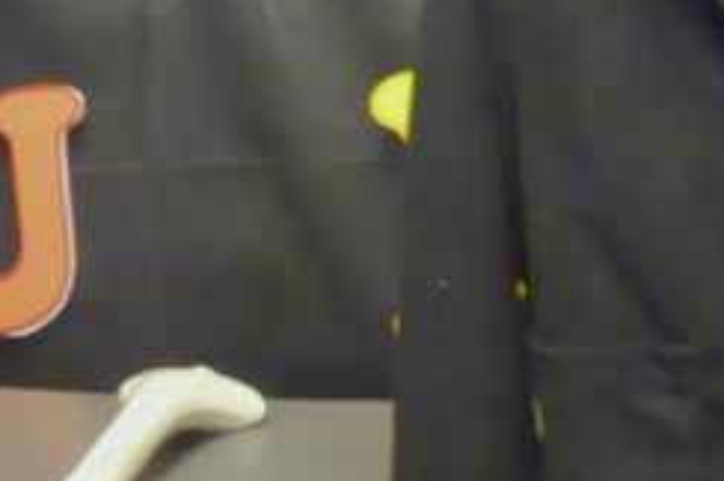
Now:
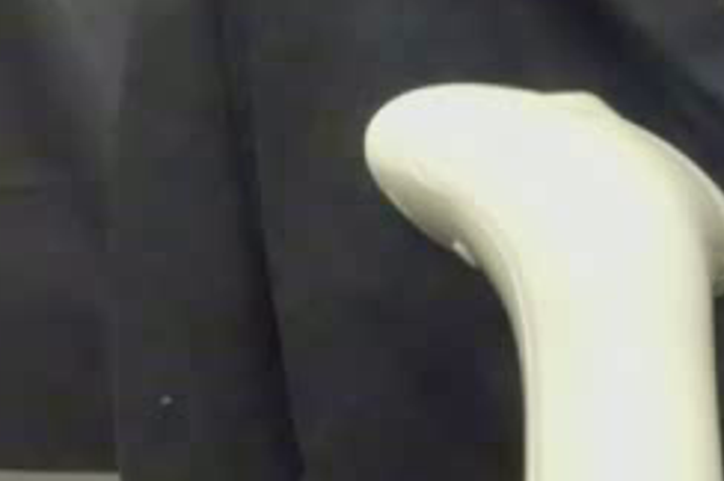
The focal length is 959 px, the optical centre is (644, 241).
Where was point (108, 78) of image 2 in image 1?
[308, 80]
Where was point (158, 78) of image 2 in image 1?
[446, 70]
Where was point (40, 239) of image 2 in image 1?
[238, 210]
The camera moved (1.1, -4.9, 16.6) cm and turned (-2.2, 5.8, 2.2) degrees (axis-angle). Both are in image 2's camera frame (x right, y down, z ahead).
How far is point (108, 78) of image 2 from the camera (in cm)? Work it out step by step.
Match in image 1: (308, 80)
Lens distortion: too large to triangulate
Depth by eye ≈ 68.7 cm
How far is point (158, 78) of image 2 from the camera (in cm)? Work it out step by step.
Match in image 1: (446, 70)
Lens distortion: too large to triangulate
Depth by eye ≈ 28.0 cm
